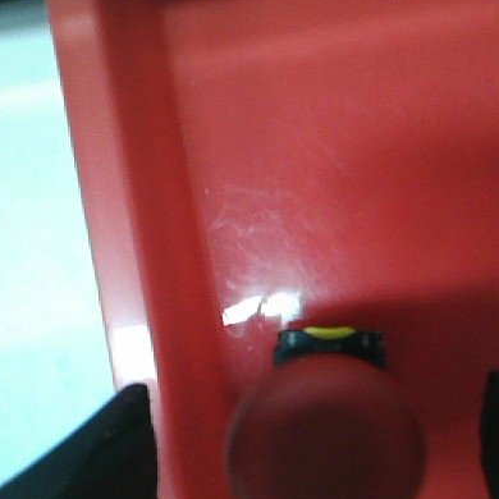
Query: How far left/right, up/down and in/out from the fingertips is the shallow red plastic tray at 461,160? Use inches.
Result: The move is 1.6 inches to the right, 1.2 inches up and 3.7 inches forward.
